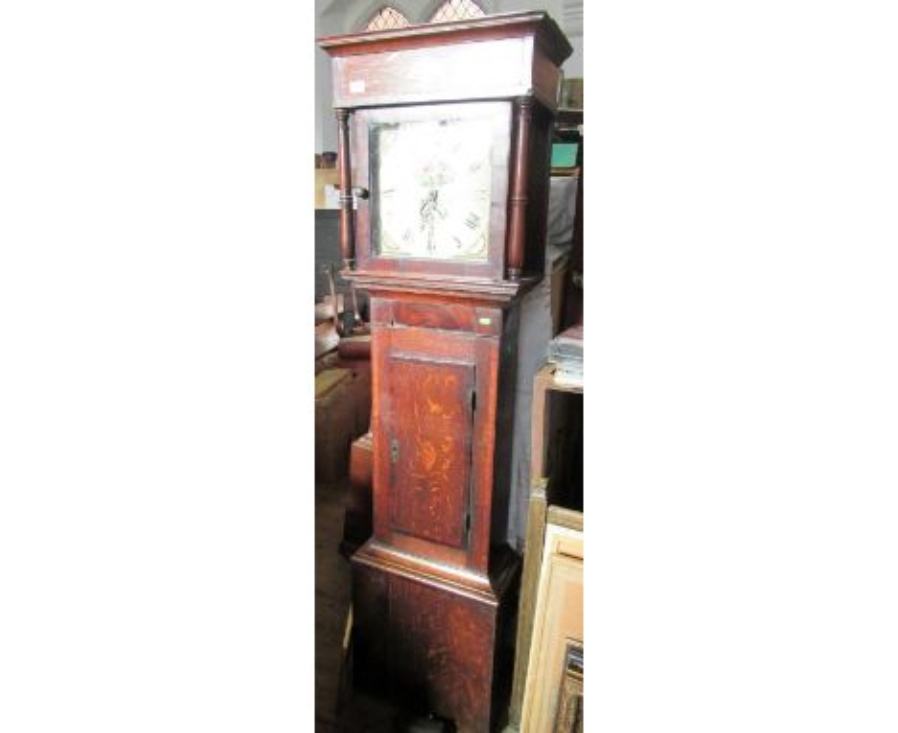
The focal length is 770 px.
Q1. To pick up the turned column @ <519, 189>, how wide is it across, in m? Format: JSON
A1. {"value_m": 0.03}

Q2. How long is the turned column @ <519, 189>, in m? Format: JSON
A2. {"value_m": 0.41}

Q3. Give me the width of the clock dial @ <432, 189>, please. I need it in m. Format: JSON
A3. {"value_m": 0.32}

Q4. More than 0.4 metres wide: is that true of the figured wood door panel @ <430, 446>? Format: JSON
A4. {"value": false}

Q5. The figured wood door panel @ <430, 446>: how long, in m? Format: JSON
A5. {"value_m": 0.47}

